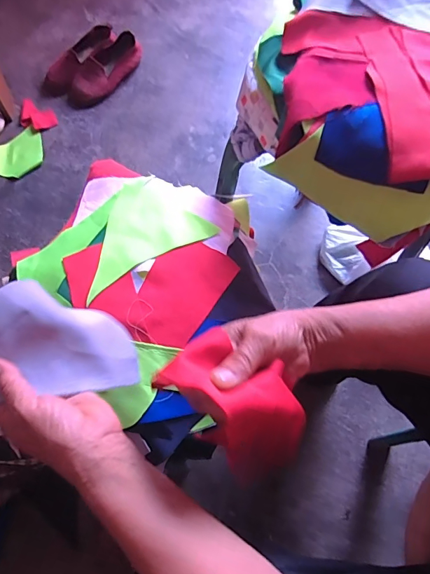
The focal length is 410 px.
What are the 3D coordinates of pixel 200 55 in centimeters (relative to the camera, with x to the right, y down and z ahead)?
(-4.6, -57.8, 114.3)

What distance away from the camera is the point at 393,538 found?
2.228 feet

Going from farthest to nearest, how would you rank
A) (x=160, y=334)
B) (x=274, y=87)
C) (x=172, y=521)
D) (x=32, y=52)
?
(x=32, y=52), (x=274, y=87), (x=160, y=334), (x=172, y=521)

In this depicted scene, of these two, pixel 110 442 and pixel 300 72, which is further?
pixel 300 72

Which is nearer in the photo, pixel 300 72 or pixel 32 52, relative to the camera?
pixel 300 72

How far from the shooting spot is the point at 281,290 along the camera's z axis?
890mm

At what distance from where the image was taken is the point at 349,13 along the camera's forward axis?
53.4 cm

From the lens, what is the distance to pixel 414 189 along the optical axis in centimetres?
47.2

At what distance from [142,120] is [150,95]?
0.233 feet

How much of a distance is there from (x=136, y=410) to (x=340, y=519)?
0.482 metres

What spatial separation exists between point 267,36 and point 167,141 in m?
0.517

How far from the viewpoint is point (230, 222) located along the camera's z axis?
578 mm

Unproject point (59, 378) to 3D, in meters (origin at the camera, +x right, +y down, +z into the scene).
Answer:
(-0.128, 0.076, 0.319)

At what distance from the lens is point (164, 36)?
1185 millimetres

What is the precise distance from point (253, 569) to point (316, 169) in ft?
1.261

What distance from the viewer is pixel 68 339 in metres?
0.329

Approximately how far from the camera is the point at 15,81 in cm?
109.5

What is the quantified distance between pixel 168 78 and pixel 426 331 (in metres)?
0.983

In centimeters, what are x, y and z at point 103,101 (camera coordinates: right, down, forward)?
(-28.4, -45.4, 107.3)

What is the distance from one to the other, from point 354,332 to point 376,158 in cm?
21.3

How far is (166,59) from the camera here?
45.08 inches

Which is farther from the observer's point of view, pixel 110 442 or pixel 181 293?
pixel 181 293

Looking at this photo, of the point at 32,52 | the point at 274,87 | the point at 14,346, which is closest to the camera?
the point at 14,346
